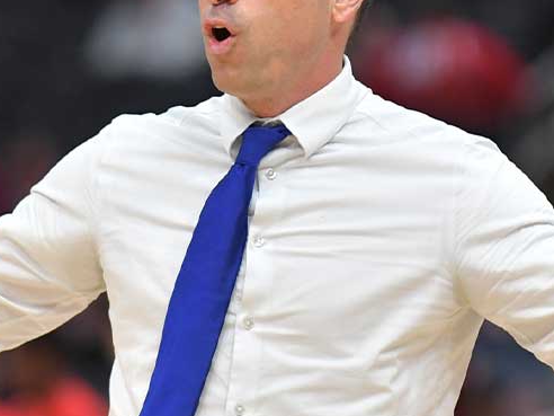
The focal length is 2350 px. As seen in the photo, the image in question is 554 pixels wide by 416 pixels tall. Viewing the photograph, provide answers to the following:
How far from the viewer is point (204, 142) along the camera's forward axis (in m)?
4.10

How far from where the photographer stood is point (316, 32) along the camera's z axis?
13.2ft

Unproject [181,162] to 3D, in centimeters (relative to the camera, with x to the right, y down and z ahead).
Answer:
(-16, -8, 407)

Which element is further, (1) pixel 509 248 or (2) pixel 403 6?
(2) pixel 403 6

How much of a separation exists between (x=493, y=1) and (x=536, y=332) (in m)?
13.8

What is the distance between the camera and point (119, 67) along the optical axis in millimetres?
17810

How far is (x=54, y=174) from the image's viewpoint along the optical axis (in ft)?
13.6

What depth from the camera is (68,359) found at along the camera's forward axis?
45.3ft

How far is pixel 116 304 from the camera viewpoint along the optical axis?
13.3ft

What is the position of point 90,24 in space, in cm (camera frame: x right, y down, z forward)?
(-146, -144, 1841)

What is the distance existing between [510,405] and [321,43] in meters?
9.52

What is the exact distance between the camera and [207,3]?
3933mm

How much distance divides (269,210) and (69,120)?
13.0 metres

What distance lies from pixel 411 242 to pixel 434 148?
19 cm

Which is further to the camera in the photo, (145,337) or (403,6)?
(403,6)

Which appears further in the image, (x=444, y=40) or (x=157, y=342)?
(x=444, y=40)

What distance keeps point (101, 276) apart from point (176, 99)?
457 inches

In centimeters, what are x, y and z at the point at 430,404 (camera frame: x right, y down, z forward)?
(26, 33, 395)

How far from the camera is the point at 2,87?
17.6m

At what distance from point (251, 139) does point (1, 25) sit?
14584 mm

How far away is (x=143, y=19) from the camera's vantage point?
17.8m
